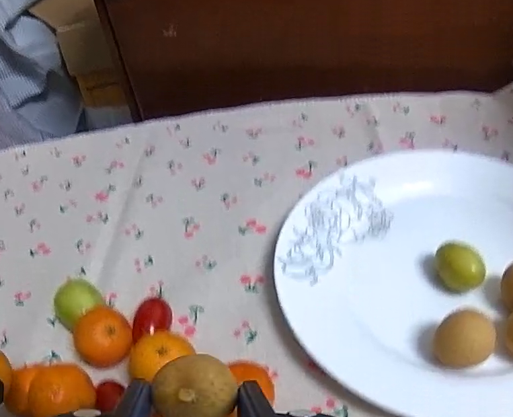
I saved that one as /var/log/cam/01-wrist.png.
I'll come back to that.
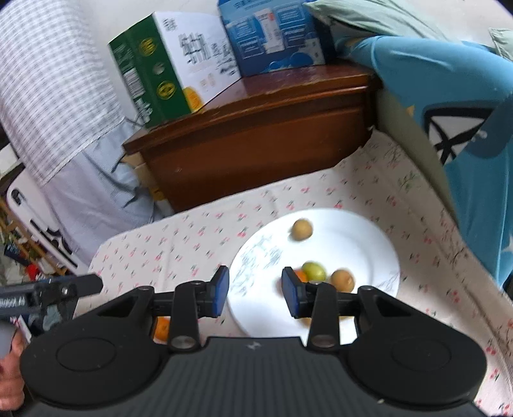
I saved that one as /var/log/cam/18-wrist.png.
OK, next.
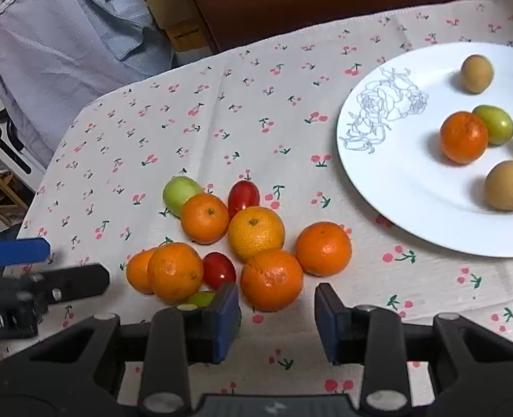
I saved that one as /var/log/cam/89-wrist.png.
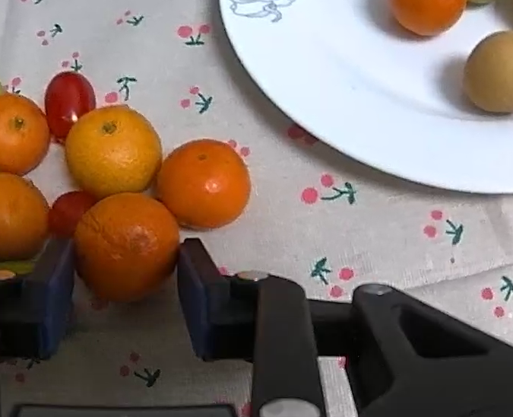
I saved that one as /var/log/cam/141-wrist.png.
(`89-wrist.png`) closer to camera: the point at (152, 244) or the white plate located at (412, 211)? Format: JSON {"estimate": "white plate located at (412, 211)"}
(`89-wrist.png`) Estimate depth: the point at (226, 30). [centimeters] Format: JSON {"estimate_cm": 45.6}
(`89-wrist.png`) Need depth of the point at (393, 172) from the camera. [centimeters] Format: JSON {"estimate_cm": 22.0}
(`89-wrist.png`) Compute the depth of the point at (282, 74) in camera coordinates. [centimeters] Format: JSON {"estimate_cm": 34.0}
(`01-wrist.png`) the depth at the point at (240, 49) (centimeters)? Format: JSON {"estimate_cm": 45.4}
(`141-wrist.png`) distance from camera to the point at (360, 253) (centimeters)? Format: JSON {"estimate_cm": 18.1}
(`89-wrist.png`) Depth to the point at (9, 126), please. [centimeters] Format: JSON {"estimate_cm": 75.4}
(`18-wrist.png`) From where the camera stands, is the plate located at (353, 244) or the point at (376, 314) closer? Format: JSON {"estimate": "point at (376, 314)"}
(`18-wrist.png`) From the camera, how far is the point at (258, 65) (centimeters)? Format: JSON {"estimate_cm": 53.0}
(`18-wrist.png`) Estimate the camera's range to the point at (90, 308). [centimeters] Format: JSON {"estimate_cm": 33.4}
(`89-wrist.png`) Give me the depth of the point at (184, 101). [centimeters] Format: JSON {"estimate_cm": 37.5}
